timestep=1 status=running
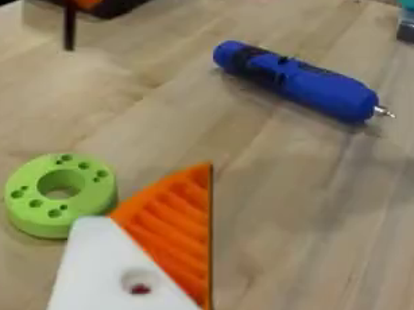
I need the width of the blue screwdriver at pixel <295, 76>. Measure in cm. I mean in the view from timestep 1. 4.6 centimeters
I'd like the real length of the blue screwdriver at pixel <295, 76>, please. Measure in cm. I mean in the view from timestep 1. 22.3 centimeters
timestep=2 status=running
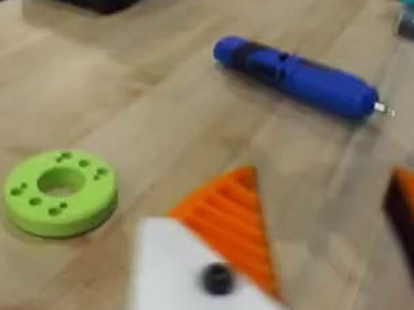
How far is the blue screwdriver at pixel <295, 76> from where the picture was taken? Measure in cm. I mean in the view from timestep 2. 55.1 centimeters
